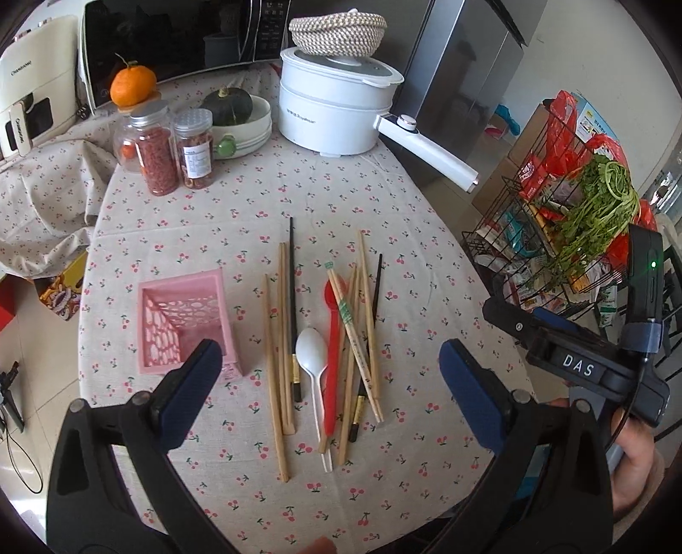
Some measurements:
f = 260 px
The white spoon near (313, 358) and the white pot near (337, 110): distance?
37.6 centimetres
What depth would a depth sensor at the camera report for the white pot near (337, 110)?
38.1 centimetres
Does the pink basket near (183, 319) appear deeper in the image than the printed chopstick near (348, 317)?
No
What depth does the camera see the red spoon near (333, 362) at?
26.2 centimetres
the spot at pixel (155, 395) or the white spoon near (313, 358) nearer to camera
The spot at pixel (155, 395)
Guess how far the wooden chopsticks near (285, 342) is from the lens.
27.4 centimetres
what is distance of the spot at pixel (314, 466) to the camera
20.6 centimetres
Tell me the distance from the viewpoint to the spot at pixel (207, 211).
34.9 centimetres
